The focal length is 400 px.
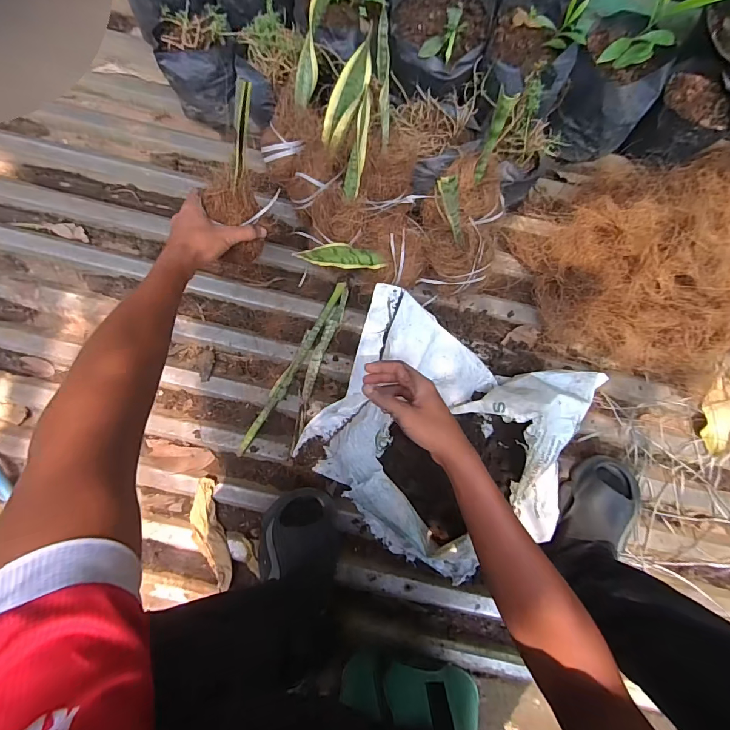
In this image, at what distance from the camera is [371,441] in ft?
1.951

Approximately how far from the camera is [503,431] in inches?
26.21

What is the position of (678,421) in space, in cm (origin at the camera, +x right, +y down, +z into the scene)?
(53.4, 9.6, 68.1)

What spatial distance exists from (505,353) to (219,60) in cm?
64.9

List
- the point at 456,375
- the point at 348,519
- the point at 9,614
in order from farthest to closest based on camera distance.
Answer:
the point at 348,519, the point at 456,375, the point at 9,614

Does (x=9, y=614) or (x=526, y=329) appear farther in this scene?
(x=526, y=329)

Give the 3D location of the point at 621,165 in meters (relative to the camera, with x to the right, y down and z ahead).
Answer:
(0.454, -0.353, 0.707)

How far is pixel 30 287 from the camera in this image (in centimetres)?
66.7

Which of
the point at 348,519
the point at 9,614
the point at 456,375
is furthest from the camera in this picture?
the point at 348,519

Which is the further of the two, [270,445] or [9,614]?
[270,445]

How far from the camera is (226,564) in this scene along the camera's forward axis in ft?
2.064

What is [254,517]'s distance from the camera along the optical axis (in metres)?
0.654

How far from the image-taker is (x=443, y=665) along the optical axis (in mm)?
626

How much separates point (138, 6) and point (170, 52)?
0.134 m

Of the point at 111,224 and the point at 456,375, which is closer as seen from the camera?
the point at 456,375

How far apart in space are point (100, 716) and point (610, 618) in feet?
1.747

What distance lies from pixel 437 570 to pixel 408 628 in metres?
0.106

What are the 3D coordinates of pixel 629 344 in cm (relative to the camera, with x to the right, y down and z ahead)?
(42.8, -3.4, 64.6)

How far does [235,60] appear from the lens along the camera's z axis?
2.019 ft

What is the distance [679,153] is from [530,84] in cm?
29.3

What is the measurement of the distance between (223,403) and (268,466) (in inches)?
5.13

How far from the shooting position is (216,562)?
62.7 cm

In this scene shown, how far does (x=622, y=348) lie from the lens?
0.647 meters
